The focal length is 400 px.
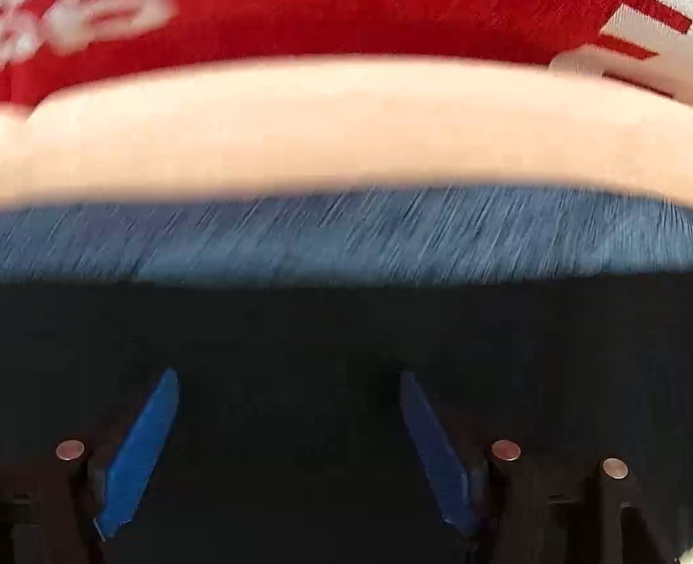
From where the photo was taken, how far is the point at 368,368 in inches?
4.95

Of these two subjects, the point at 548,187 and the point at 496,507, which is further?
the point at 548,187

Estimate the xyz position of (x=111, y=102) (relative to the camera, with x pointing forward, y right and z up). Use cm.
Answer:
(16.5, -11.9, 9.3)

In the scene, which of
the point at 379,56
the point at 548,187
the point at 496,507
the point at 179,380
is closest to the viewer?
the point at 496,507

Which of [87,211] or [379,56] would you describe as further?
[379,56]

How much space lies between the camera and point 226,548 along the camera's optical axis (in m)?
0.10

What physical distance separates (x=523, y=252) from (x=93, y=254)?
15.8cm

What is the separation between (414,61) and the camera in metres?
0.17

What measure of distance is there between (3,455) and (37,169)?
0.15 metres

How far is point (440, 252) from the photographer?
0.14m

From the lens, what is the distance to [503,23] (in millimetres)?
163

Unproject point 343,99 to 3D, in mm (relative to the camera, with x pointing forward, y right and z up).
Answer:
(168, 0, 82)

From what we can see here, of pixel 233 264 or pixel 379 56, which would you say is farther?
pixel 379 56

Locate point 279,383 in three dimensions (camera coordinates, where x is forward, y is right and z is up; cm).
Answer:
(12.2, -2.0, -3.2)

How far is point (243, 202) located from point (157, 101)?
88 mm

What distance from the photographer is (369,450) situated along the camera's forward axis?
118mm

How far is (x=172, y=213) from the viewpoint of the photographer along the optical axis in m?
0.13

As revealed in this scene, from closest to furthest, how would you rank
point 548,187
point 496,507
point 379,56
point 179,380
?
point 496,507
point 179,380
point 548,187
point 379,56

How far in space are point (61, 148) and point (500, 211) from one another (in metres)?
0.21

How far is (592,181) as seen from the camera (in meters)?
0.17

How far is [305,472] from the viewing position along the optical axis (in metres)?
0.11

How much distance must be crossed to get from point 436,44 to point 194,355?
0.18 metres

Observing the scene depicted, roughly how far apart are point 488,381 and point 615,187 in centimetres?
13.3
